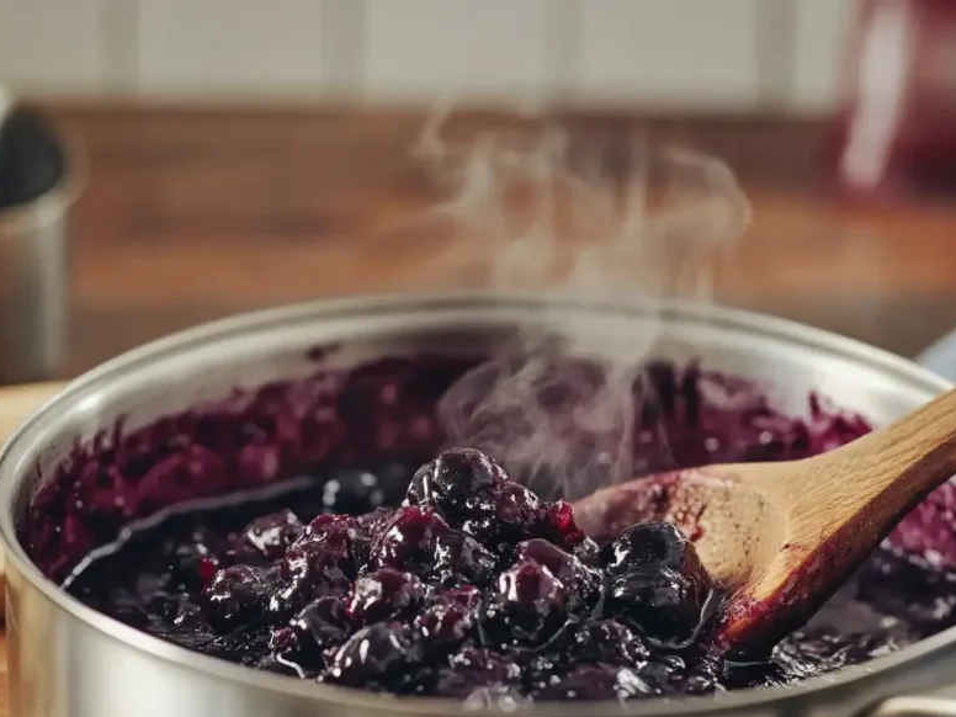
<question>Please work out how wide the whole blueberry seen at (658,603) is.</question>
<answer>1.6 centimetres</answer>
<question>Looking at this photo, what's the depth of the whole blueberry seen at (658,603)?
1. 25.1 centimetres 2. 42.8 centimetres 3. 14.7 centimetres 4. 72.9 centimetres</question>
<answer>2.</answer>
